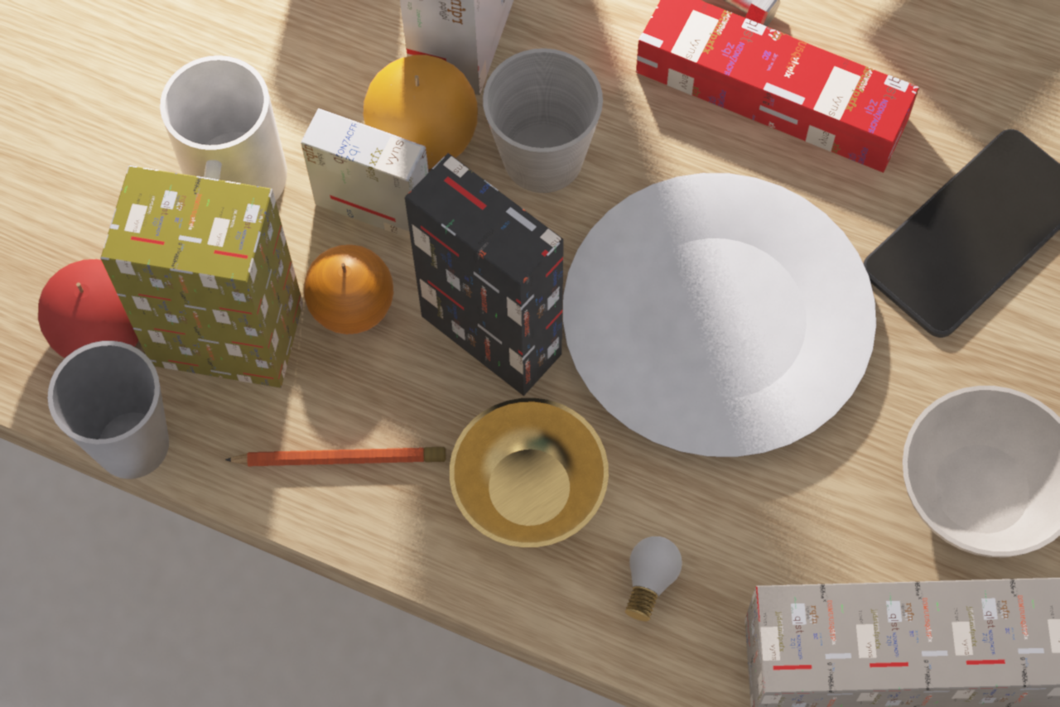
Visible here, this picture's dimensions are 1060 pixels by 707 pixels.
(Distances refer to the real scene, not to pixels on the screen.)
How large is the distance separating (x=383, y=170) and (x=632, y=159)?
0.195m

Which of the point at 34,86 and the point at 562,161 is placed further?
the point at 34,86

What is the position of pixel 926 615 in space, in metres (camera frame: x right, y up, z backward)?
(0.235, -0.155, -1.158)

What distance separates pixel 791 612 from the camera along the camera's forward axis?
1160 mm

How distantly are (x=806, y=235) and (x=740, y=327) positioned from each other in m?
0.080

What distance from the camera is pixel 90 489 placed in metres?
2.038

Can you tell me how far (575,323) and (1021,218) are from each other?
316mm

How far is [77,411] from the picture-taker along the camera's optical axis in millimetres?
1244

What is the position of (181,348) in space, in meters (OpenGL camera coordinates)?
(-0.226, 0.003, -1.268)

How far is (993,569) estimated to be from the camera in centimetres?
124.7

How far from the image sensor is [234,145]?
4.146 feet

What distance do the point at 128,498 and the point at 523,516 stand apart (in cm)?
87.9

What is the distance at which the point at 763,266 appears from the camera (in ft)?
4.362

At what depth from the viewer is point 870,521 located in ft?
4.136

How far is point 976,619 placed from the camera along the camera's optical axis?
115.7 cm

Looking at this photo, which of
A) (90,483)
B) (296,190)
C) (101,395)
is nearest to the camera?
(101,395)

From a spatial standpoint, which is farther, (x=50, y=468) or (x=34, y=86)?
(x=50, y=468)

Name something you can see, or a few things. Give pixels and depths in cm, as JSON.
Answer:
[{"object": "mug", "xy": [223, 117], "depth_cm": 135.5}, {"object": "plate", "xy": [719, 315], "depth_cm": 131.6}]
